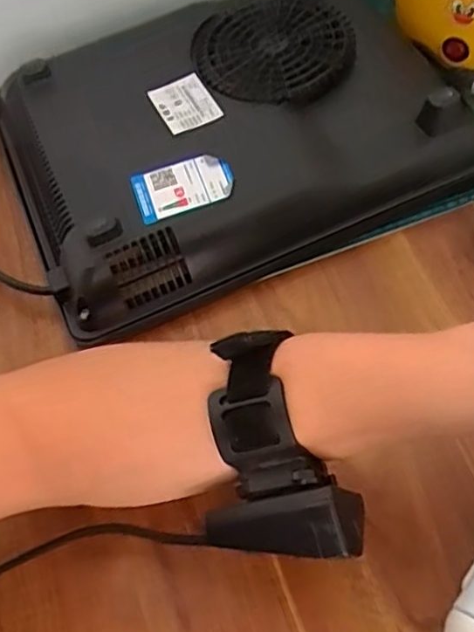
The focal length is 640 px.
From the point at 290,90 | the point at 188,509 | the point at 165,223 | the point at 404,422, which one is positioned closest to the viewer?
the point at 404,422

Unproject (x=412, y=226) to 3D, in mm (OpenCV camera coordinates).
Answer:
(130, -66, 470)

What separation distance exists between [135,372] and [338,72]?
0.989ft

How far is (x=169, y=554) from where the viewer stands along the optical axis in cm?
36.7

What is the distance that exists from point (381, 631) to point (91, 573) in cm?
16.5

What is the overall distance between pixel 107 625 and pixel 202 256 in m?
0.24

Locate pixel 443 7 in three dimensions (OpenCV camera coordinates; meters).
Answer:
(0.163, -0.242, 0.500)

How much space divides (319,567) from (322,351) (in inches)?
5.73

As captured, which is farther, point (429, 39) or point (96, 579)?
point (429, 39)

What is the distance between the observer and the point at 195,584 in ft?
1.17

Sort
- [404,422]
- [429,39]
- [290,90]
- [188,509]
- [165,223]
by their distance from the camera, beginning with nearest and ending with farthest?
1. [404,422]
2. [188,509]
3. [165,223]
4. [290,90]
5. [429,39]

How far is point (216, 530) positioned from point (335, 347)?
0.11 metres

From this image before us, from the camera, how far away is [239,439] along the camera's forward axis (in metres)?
0.28

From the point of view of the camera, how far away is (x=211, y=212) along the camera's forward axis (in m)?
0.43

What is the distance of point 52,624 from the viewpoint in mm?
352

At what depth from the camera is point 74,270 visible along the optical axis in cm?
43.0

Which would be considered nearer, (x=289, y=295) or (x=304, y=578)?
(x=304, y=578)

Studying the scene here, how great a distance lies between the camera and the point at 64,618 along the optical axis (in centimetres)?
35.4

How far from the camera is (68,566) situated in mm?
371

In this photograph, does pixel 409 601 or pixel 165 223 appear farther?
pixel 165 223

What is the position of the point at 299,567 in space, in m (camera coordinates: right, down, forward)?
(0.035, 0.140, 0.352)

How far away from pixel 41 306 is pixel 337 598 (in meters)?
0.29

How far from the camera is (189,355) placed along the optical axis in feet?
1.02
